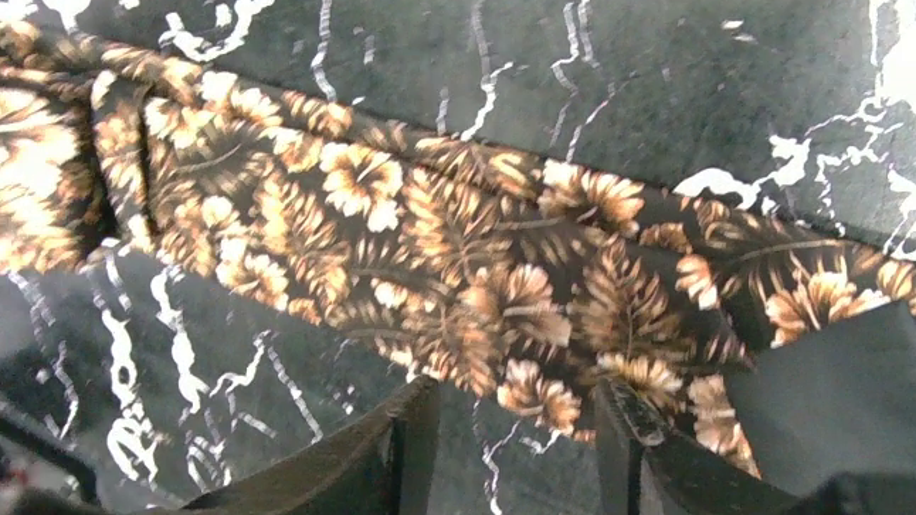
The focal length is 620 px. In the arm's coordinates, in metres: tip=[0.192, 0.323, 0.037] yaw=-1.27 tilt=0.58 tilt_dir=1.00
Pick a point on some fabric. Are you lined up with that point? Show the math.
Fabric: pixel (521, 271)
Where the gripper would land: (535, 364)
Offset right in the image ≈ -0.002 m
Offset up in the image ≈ 0.026 m
Image right, in the arm's axes = (cos(yaw), sin(yaw)) = (cos(-1.27), sin(-1.27)) = (0.296, -0.955)
Image up, in the arm's axes = (-sin(yaw), cos(yaw)) = (0.955, 0.296)
Move = offset right × image right + offset up × image up = -0.002 × (0.296, -0.955) + 0.026 × (0.955, 0.296) = (0.024, 0.010) m
New position = tip + move = (0.192, 0.323) + (0.024, 0.010) = (0.216, 0.333) m
Distance to move = √(0.024² + 0.010²) = 0.026 m
Lined up (within 0.02 m)? 0.026 ≥ 0.02, so no
